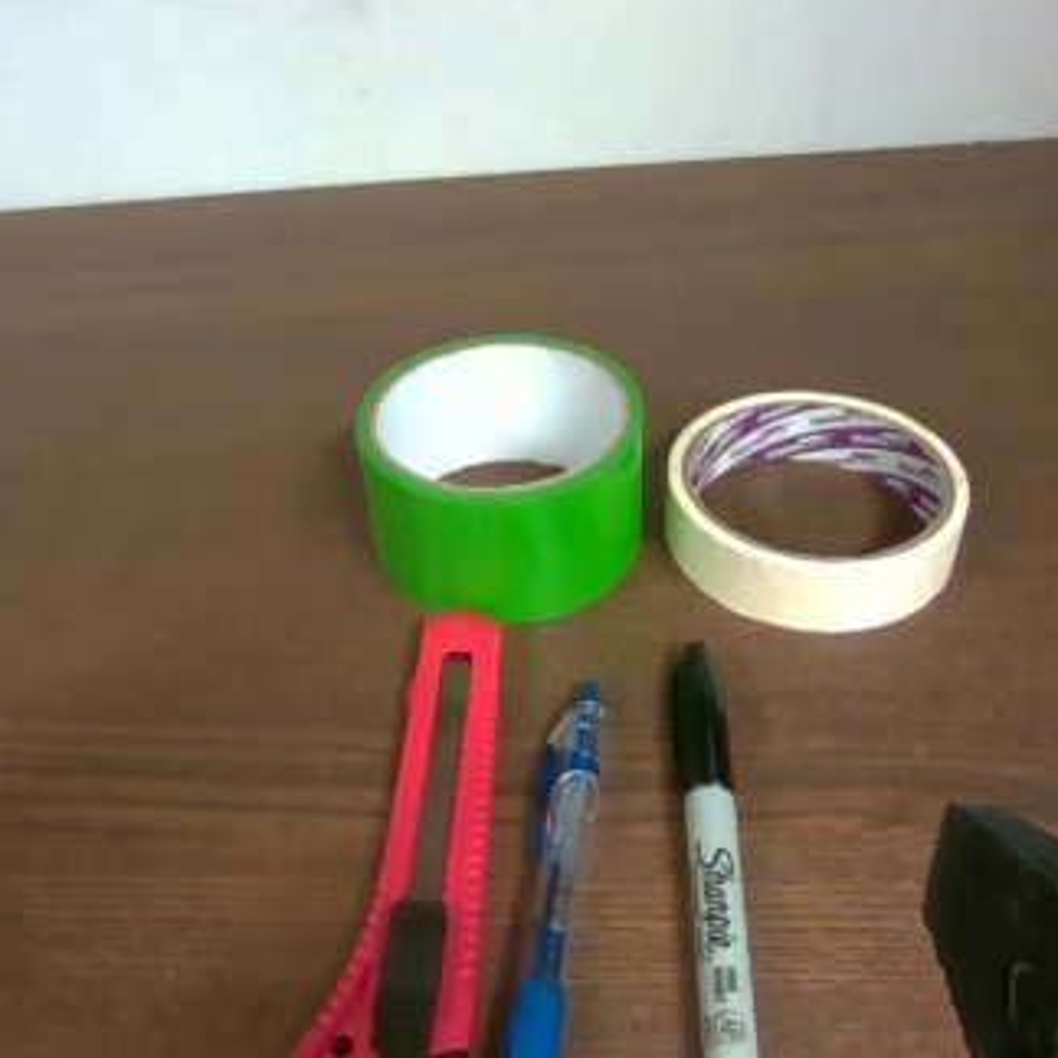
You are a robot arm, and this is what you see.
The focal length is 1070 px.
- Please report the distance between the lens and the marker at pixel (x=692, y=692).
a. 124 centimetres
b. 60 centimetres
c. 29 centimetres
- c
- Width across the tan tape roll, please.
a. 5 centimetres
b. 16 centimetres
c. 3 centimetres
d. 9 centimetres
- d
